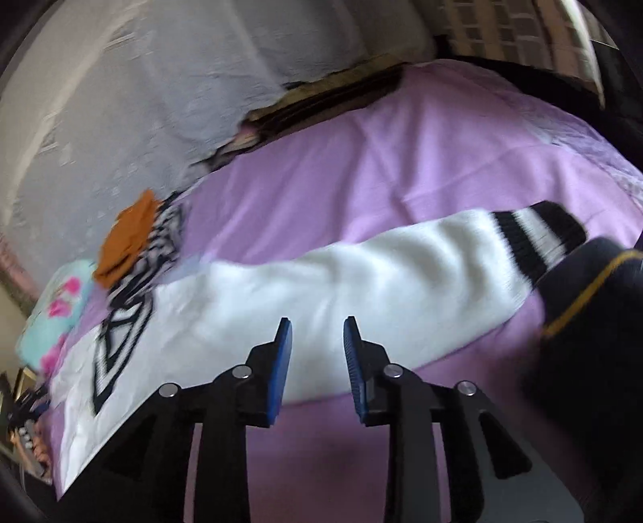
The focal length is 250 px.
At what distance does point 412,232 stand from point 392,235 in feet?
0.054

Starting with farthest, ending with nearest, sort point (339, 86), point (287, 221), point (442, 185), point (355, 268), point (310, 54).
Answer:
point (339, 86) > point (310, 54) > point (287, 221) > point (442, 185) > point (355, 268)

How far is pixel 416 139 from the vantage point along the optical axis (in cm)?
26.2

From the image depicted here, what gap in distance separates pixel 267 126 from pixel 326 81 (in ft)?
0.637

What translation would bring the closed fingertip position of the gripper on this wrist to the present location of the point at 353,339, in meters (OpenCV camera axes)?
(0.013, -0.005, -0.033)

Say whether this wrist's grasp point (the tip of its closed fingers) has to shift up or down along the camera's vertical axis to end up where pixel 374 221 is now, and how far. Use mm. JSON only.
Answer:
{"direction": "up", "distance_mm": 73}

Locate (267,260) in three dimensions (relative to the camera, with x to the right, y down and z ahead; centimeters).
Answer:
(-5.0, -0.2, 24.4)

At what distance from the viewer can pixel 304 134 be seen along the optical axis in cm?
42.3

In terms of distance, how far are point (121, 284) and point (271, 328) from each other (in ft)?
1.294

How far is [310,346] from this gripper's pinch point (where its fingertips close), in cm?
3.3

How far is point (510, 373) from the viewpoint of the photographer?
3.48 inches

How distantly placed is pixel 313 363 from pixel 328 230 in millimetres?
129

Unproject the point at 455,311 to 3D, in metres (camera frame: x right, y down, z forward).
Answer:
(0.080, 0.028, 0.125)

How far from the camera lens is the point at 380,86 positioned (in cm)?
51.2

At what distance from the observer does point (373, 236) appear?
0.668 ft

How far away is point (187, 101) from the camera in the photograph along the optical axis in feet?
1.532

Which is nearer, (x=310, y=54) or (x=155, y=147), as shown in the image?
(x=310, y=54)

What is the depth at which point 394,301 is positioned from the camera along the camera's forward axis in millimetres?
151

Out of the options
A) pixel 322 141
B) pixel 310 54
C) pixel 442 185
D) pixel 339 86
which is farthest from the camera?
pixel 339 86

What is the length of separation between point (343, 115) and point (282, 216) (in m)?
0.273

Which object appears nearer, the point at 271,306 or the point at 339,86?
the point at 271,306

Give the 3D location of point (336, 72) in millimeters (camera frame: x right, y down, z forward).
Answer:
(47, -476, 483)

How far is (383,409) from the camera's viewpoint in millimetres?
62

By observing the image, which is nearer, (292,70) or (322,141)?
(322,141)

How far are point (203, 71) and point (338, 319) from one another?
2.103ft

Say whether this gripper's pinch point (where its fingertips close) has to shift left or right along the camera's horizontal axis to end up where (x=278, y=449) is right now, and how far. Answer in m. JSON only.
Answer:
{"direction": "left", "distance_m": 0.025}

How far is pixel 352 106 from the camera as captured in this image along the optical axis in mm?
539
